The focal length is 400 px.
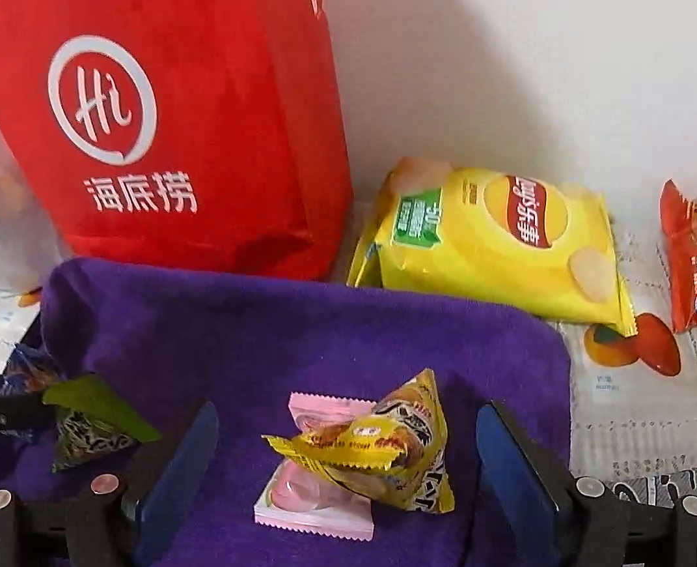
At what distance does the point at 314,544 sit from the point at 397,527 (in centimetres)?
4.0

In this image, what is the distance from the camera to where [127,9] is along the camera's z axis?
131 millimetres

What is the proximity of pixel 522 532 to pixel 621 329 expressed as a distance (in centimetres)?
20.2

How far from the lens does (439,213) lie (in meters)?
0.242

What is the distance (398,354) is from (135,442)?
16.0 centimetres

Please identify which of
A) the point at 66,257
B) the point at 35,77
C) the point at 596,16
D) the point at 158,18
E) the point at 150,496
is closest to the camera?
the point at 150,496

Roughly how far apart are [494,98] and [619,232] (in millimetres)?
164

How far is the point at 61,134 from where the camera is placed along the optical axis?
19.4cm

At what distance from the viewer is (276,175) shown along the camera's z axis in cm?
19.4

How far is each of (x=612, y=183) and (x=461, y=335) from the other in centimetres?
22.1

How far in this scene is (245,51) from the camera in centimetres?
14.5

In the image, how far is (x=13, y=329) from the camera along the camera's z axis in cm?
27.6

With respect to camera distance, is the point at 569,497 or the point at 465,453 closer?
the point at 569,497

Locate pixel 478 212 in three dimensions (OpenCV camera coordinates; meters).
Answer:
(0.082, -0.045, 0.242)

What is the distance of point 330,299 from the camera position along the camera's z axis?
225 mm

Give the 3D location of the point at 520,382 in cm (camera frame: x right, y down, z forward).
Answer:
(8.6, 4.9, 18.3)

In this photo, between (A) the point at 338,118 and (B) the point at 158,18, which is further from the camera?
(A) the point at 338,118

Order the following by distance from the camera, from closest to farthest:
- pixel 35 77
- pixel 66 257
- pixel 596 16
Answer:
1. pixel 35 77
2. pixel 596 16
3. pixel 66 257

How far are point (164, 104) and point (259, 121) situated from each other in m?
0.053

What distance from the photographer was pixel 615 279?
0.724ft

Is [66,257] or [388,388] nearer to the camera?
[388,388]

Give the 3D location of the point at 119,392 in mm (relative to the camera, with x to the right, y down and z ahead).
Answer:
(-150, 70, 225)

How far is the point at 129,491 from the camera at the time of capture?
0.064 m
